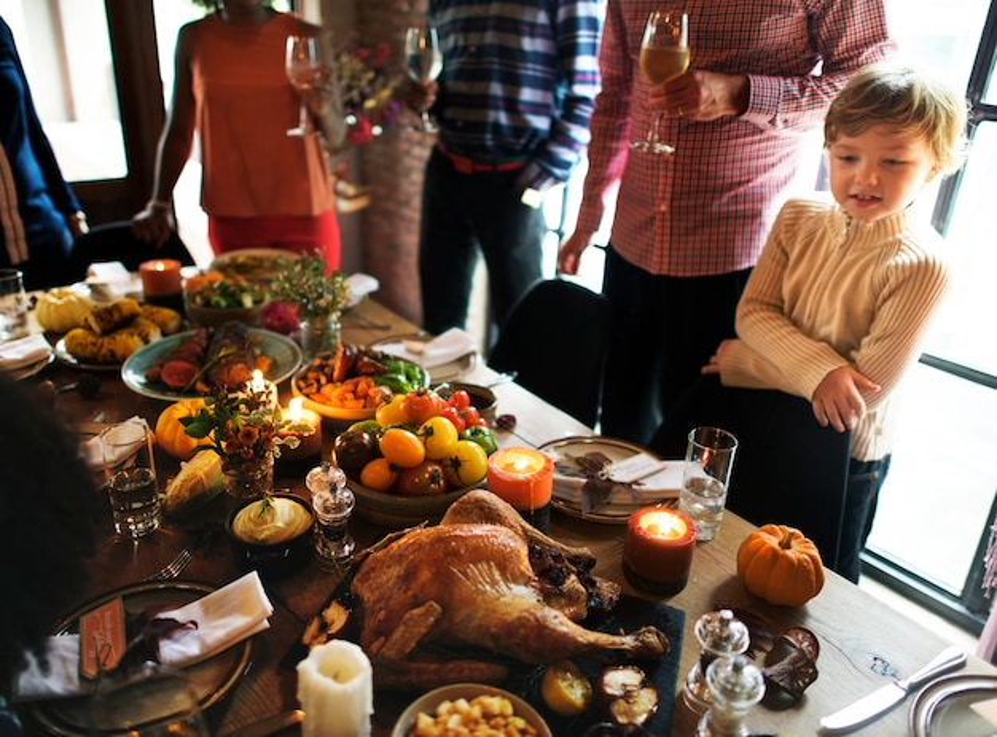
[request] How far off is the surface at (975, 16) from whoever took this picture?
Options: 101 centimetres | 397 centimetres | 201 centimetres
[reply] 201 centimetres
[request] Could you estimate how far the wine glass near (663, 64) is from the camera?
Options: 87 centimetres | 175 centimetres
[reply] 175 centimetres
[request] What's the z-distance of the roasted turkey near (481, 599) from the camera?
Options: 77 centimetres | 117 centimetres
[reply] 117 centimetres
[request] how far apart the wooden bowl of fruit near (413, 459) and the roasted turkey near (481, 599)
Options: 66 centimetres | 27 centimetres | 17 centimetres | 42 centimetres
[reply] 27 centimetres
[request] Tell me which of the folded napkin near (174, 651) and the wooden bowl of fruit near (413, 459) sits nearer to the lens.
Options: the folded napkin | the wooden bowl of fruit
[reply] the folded napkin
